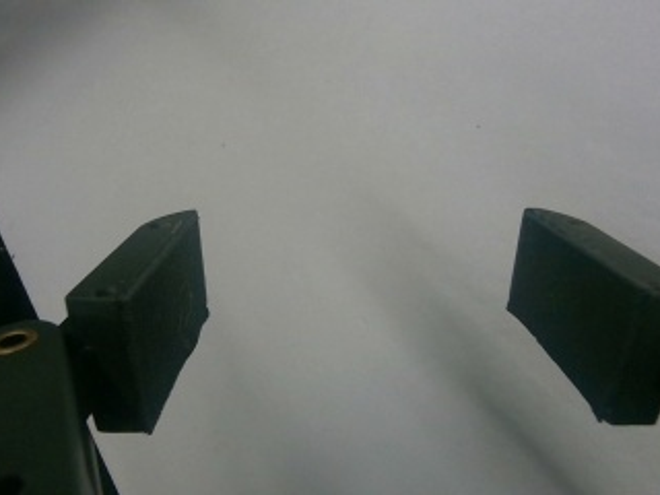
the point at (254, 170) distance to camera: 19.7cm
camera-to-point at (588, 427) distance: 12.4cm
straight-line distance the point at (506, 46) to the point at (7, 361): 19.9cm
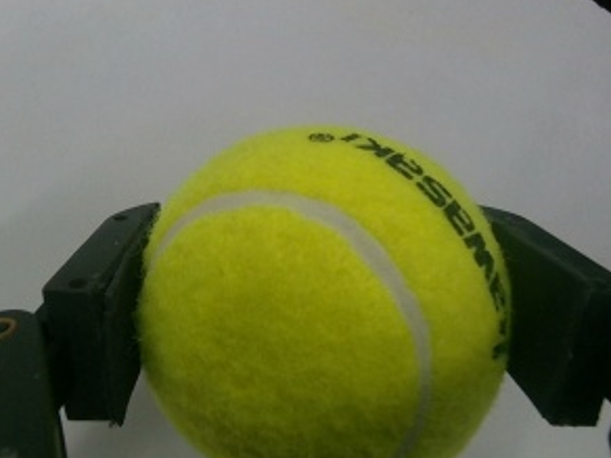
the point at (496, 105) distance to camera: 22.4cm
camera-to-point at (241, 291) distance: 5.8cm
straight-line distance the point at (496, 105) to the point at (586, 216): 6.4cm
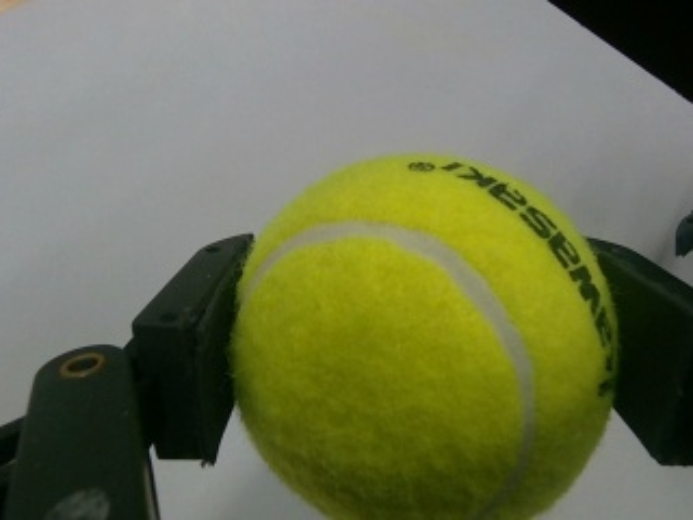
the point at (364, 70) distance to camera: 30.6cm
camera-to-point at (655, 469) distance: 23.8cm
straight-line distance the point at (286, 388) to the point at (655, 469): 26.1cm
